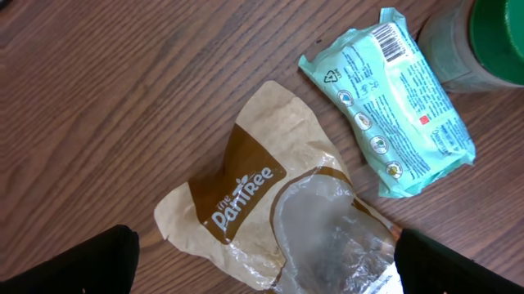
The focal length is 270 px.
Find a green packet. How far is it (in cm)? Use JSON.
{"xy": [370, 72], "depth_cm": 18.1}
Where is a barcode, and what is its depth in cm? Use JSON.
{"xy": [386, 36], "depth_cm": 18.1}
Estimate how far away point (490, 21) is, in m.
0.13
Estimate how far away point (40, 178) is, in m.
0.24
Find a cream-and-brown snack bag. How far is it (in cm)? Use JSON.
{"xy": [272, 217], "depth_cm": 20.3}
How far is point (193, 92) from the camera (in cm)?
21.9
